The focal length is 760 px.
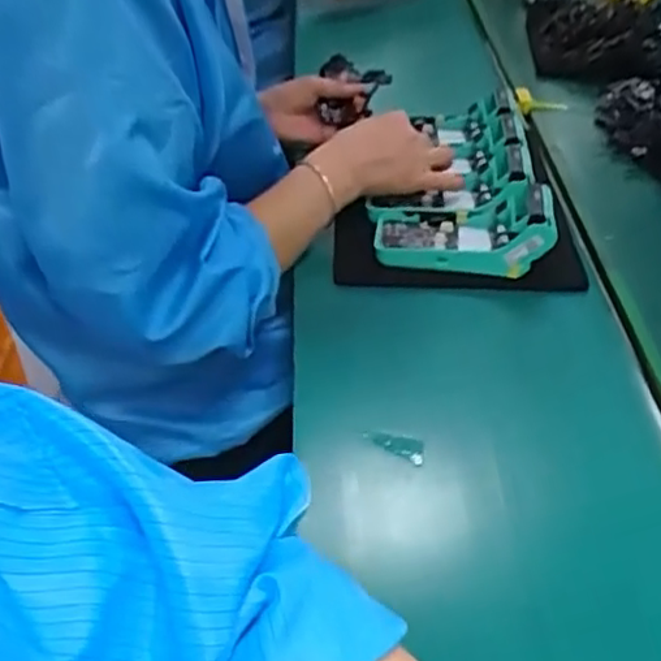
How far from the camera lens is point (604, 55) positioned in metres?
1.036

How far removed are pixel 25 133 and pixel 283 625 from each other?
43.5 centimetres

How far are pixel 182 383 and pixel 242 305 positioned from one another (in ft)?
0.563

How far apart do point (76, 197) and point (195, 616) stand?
1.332 feet

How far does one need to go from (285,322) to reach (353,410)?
12.0cm

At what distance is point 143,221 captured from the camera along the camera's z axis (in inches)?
23.54

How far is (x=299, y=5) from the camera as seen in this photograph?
114.6cm

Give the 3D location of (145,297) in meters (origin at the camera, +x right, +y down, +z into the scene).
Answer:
(-0.141, -0.019, 0.621)

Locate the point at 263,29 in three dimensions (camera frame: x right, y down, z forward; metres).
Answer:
(-0.100, -0.475, 1.368)

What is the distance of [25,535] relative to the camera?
24.2 cm

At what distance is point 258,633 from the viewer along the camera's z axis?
270 mm

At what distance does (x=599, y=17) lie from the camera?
1.081 meters

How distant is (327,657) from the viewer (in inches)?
10.72

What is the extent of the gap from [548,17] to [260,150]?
0.602m

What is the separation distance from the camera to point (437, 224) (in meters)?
0.772

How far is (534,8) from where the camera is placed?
3.833ft

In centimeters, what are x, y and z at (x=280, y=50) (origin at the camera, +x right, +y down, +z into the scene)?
(-7.7, -46.9, 144.5)
